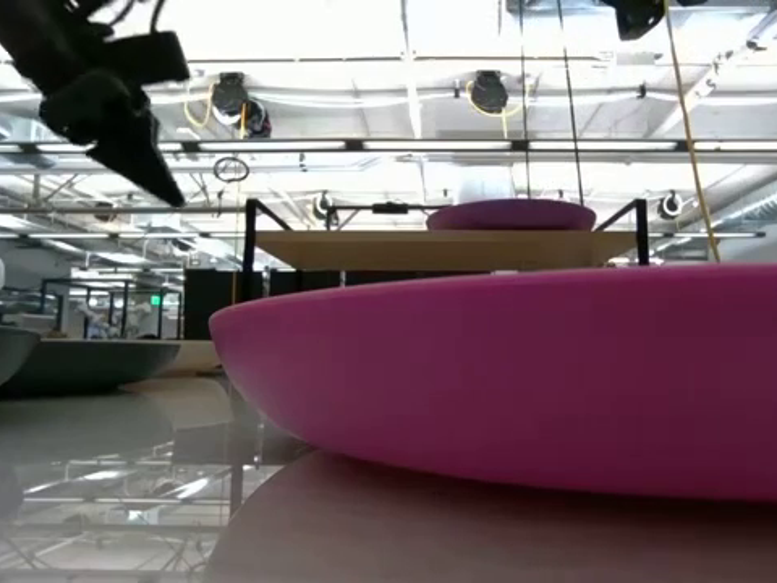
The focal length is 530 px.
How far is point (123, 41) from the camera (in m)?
0.414
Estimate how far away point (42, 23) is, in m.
0.393
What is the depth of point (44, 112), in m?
0.347
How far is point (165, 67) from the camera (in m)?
0.425
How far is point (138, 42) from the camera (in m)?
0.416
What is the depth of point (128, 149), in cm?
43.3
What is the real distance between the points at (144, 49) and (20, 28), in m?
0.081
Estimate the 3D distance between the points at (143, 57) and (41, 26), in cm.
6.7
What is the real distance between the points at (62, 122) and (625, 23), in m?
0.395
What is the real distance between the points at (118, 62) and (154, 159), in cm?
7.5
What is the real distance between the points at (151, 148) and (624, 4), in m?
0.388
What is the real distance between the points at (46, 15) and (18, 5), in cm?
1.7
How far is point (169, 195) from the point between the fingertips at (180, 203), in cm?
1.3
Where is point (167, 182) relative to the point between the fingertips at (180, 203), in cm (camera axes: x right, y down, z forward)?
-0.4, -1.5, -1.5
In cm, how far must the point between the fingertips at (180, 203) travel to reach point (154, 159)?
4.2
